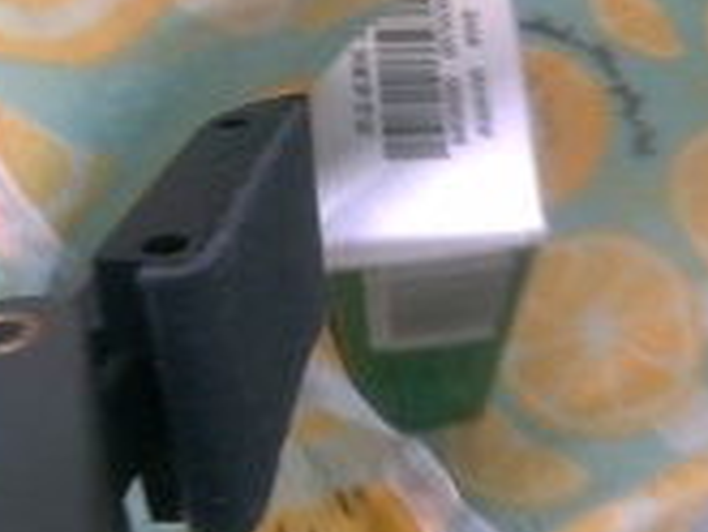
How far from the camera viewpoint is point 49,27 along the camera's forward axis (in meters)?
0.106

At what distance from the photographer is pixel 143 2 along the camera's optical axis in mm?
104

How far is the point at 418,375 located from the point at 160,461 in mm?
80

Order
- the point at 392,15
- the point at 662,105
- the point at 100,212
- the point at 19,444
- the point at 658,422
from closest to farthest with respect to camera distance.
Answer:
1. the point at 19,444
2. the point at 100,212
3. the point at 392,15
4. the point at 658,422
5. the point at 662,105

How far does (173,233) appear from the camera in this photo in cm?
8.2

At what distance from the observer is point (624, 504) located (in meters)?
0.184

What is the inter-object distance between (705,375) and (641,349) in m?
0.015

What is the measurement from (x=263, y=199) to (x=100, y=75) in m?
0.030

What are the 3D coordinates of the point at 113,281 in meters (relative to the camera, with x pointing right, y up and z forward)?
(-0.019, -0.001, 0.080)

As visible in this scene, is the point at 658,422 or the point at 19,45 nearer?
the point at 19,45

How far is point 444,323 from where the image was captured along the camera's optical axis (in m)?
0.141

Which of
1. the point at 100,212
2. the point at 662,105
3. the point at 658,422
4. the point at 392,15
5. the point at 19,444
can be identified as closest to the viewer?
the point at 19,444

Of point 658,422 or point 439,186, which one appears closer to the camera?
point 439,186

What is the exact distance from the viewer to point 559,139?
0.737 ft

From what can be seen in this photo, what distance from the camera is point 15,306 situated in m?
0.082

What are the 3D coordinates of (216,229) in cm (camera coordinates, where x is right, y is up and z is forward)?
(-1.1, 0.3, 8.2)

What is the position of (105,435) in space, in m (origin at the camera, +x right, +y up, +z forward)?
(-0.017, -0.012, 0.069)

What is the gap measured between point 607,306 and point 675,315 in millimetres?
16

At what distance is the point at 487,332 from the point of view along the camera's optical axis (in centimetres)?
14.5

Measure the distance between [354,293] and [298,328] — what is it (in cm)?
2.8

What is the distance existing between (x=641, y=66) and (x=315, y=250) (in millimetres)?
157

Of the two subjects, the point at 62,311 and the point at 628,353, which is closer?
the point at 62,311

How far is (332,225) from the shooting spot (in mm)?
119
